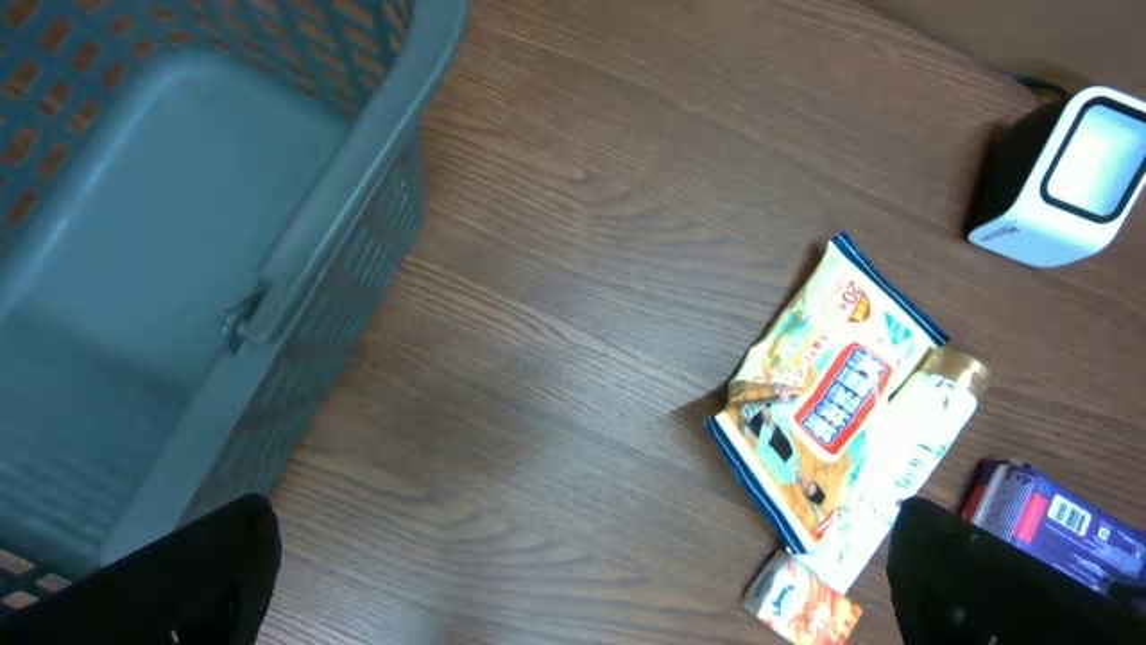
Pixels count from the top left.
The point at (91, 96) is 5.6 centimetres above the table.
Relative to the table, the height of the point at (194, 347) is 2.6 centimetres.
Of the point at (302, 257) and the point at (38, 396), the point at (38, 396) is lower.
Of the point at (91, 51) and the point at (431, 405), the point at (431, 405) is lower.
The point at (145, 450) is 2.7 centimetres above the table.
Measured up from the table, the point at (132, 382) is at 2.6 centimetres.
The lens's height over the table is 46.5 centimetres.
